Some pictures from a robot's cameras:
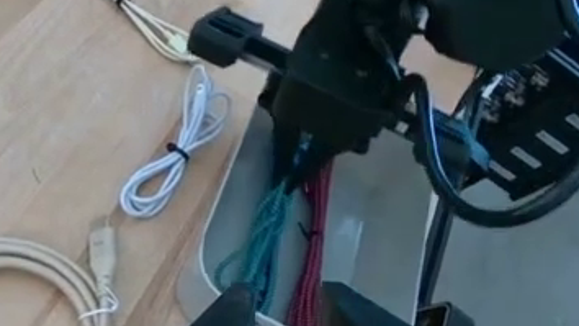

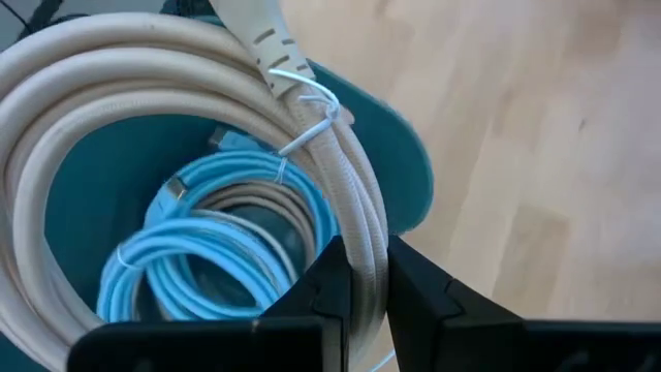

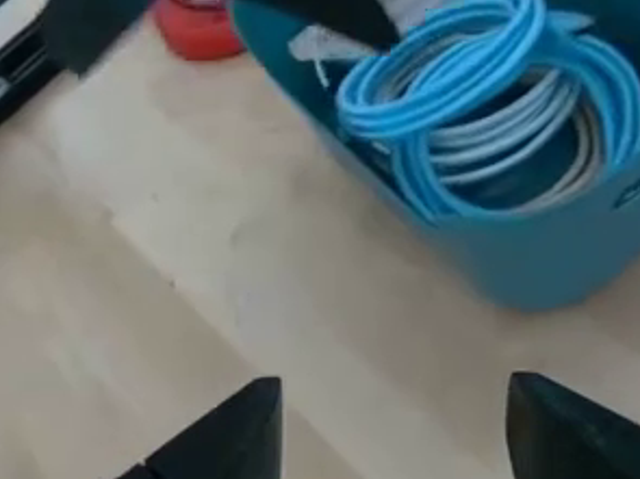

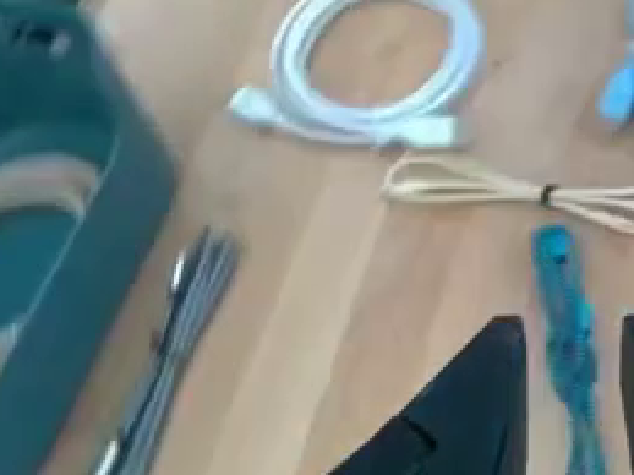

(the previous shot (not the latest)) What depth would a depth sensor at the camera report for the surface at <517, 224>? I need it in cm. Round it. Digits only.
29
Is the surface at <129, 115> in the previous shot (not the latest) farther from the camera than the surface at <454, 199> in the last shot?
yes
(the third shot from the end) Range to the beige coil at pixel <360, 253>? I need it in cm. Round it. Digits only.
9
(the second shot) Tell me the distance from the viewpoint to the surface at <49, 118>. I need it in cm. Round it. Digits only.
9
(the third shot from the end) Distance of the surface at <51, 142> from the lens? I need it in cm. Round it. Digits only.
9
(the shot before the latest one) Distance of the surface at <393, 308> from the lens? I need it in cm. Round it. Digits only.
41
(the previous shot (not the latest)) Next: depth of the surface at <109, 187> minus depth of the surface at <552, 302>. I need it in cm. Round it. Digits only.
20
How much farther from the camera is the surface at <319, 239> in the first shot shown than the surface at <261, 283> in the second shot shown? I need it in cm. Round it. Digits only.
17
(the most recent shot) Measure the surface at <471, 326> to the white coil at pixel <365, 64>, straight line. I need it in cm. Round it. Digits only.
20
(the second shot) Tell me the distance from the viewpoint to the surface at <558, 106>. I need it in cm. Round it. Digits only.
31
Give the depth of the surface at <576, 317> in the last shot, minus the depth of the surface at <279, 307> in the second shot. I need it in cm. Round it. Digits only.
32
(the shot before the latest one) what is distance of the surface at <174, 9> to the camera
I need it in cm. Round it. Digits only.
62
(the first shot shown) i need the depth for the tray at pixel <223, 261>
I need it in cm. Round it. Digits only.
36
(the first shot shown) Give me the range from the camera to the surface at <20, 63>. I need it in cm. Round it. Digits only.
37
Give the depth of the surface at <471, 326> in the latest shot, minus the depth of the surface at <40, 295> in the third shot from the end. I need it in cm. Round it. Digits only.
31
